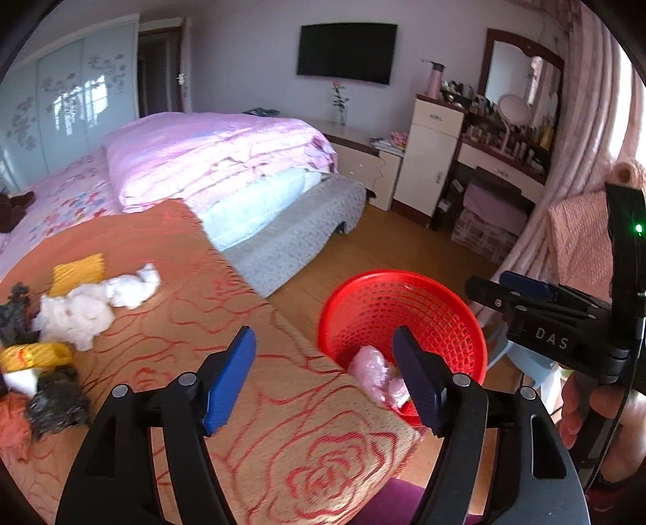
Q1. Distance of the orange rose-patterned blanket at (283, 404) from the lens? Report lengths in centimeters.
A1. 14.9 cm.

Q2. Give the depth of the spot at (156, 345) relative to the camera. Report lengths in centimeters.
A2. 16.3 cm.

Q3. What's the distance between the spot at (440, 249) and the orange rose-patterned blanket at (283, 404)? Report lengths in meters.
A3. 1.381 m.

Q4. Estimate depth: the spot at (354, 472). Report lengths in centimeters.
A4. 11.6 cm.

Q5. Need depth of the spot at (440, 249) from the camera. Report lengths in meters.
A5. 1.319 m.

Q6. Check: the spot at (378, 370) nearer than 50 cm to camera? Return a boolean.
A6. True

